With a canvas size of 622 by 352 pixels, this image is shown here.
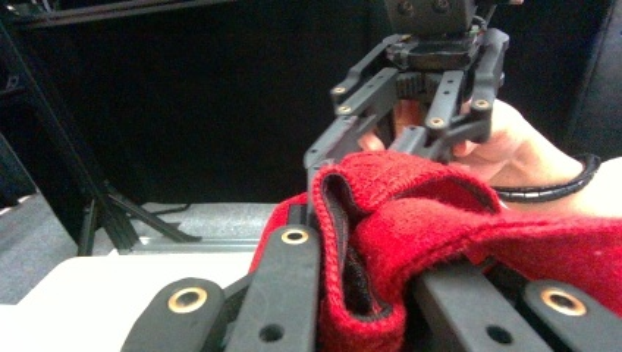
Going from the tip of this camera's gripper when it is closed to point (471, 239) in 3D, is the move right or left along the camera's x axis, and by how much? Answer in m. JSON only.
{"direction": "right", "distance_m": 0.024}

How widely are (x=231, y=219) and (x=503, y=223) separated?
1.536 m

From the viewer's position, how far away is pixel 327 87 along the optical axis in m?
1.165

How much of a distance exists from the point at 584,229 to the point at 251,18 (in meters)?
1.172

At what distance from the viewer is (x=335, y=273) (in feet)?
0.230

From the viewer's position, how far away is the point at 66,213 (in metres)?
1.324

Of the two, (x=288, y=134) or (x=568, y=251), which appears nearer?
(x=568, y=251)

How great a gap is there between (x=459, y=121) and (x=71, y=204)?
5.265 feet

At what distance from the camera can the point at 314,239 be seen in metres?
0.076

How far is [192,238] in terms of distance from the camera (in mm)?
1448

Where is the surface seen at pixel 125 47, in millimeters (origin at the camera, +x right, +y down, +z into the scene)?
(-688, -478, 1170)

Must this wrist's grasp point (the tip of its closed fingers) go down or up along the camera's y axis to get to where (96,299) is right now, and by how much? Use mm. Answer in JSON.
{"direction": "down", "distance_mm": 176}

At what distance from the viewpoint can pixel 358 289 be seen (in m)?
0.076

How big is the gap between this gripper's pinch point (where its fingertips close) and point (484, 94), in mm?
103

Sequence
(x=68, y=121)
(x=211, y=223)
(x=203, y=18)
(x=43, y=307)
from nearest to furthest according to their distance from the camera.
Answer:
(x=43, y=307), (x=203, y=18), (x=68, y=121), (x=211, y=223)

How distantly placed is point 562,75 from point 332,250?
1.253 metres

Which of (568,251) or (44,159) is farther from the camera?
(44,159)

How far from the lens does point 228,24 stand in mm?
1088

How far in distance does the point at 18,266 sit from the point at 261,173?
1269 mm

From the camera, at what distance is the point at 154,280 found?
486 millimetres

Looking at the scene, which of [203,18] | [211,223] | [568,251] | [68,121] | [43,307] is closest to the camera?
[568,251]

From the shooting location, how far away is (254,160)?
54.09 inches

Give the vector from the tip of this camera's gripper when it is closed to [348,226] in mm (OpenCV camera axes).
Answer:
(1, 6, -26)

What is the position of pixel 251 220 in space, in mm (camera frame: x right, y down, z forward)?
(-280, 208, 1498)

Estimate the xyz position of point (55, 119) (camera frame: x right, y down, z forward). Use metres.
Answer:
(-0.948, -0.211, 1.168)

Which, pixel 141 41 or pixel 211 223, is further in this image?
pixel 211 223

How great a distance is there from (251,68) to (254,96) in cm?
10.4
